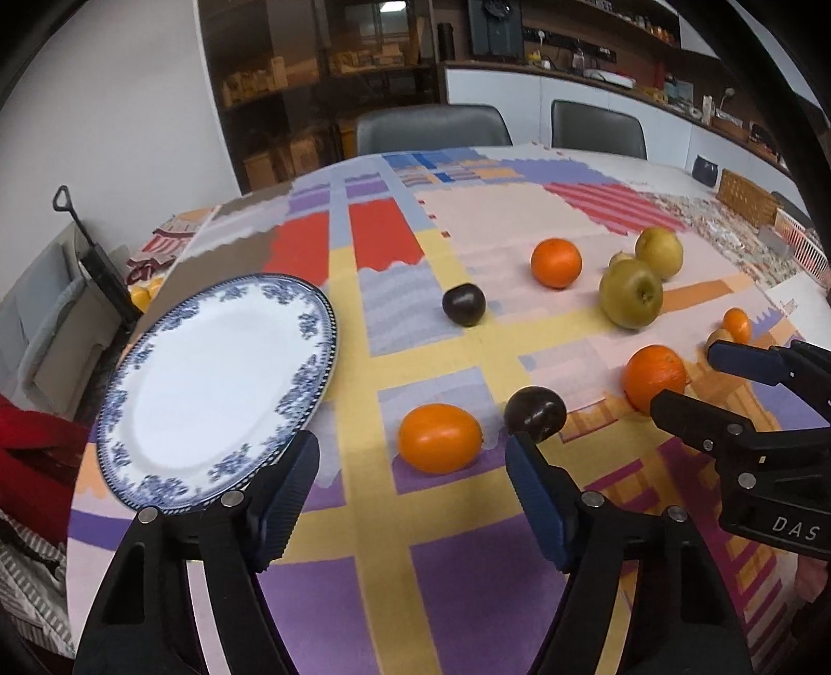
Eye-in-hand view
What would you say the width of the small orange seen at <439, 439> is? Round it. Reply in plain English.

Around 4 cm across.

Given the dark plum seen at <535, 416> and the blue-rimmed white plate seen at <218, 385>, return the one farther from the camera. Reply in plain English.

It's the blue-rimmed white plate.

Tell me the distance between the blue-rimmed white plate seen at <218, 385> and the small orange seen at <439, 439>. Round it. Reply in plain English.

That's roughly 15 cm.

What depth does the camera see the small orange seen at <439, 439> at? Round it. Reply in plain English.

It's 13 cm away.

